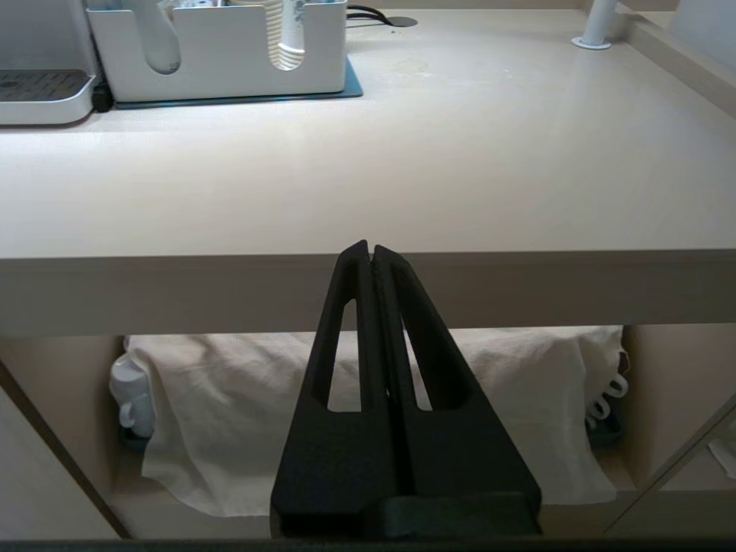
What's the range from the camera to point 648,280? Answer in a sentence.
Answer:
The scene depth at point 648,280 is 17.3 in.
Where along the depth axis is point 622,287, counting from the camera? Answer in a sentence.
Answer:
The distance between the lens and point 622,287 is 17.4 in.
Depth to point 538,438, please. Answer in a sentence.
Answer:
The z-distance from the camera to point 538,438 is 29.3 in.
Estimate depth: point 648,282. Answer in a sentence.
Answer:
From the lens, point 648,282 is about 17.4 in away.
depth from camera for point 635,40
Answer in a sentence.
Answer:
Relative to the camera, point 635,40 sits at a depth of 31.0 in.
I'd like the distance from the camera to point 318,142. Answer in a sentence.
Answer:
Along the camera's viewing axis, point 318,142 is 20.4 in out.
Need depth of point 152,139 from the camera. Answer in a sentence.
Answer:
The z-distance from the camera to point 152,139 is 20.1 in.
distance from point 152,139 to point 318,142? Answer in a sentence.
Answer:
The distance of point 152,139 from point 318,142 is about 6.9 in.
